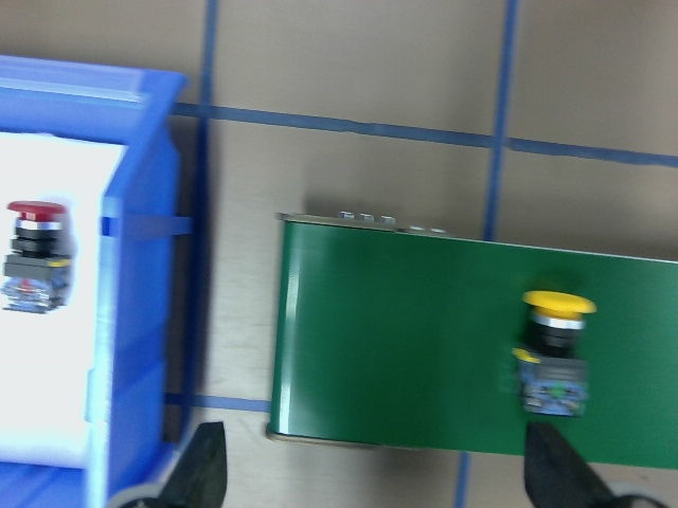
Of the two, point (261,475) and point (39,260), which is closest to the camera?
point (39,260)
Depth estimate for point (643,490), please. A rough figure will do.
0.43 metres
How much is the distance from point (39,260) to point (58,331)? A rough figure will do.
0.06 metres
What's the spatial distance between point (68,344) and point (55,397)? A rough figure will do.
0.04 metres
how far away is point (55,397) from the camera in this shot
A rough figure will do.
0.38 metres
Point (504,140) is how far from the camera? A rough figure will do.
0.40 metres
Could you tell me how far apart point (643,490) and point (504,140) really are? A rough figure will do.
0.33 metres
